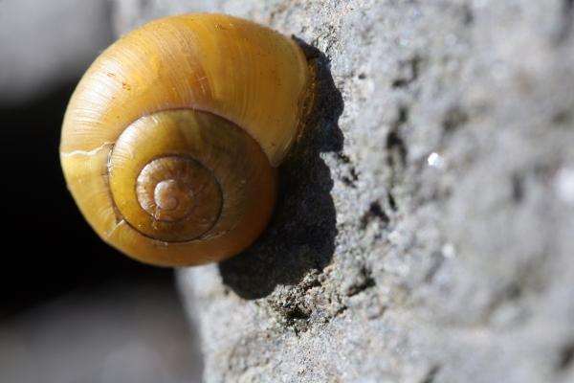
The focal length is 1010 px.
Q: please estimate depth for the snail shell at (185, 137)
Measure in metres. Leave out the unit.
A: 0.078
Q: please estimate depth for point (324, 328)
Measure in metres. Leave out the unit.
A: 0.080
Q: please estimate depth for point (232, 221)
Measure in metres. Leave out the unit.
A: 0.081
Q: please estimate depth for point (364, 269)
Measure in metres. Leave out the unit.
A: 0.076
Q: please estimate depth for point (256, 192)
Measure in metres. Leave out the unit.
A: 0.081
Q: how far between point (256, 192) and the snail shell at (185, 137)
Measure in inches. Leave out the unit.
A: 0.3
